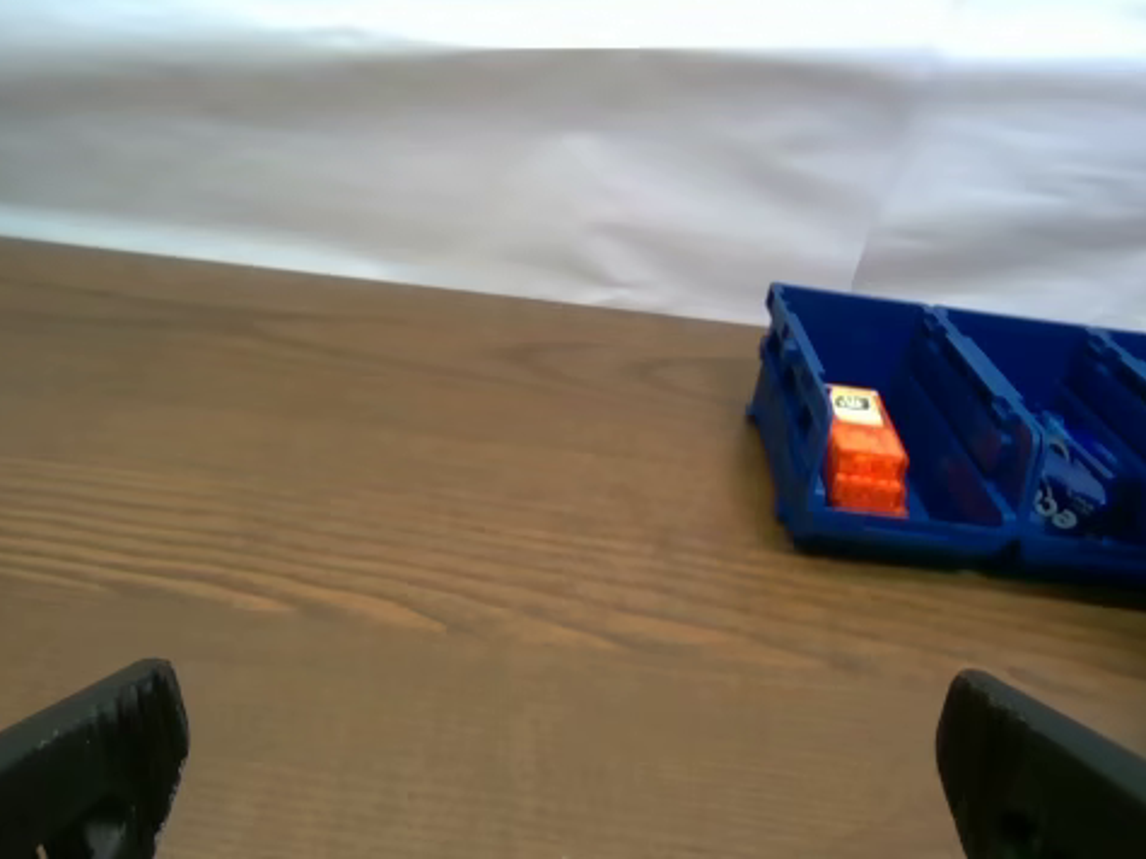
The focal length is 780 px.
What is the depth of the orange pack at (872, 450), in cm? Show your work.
Physical size ~ 3.8 cm
Opposite edges: (828, 446), (905, 453)
Size in the image = sqrt((905 - 828)**2 + (453 - 446)**2) = 77 px
Depth = focal length * physical size / size in the image = 780 * 3.8 / 77 = 38.5 cm
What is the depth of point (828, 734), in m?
0.298
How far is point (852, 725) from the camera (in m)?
0.304
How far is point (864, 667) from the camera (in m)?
0.330
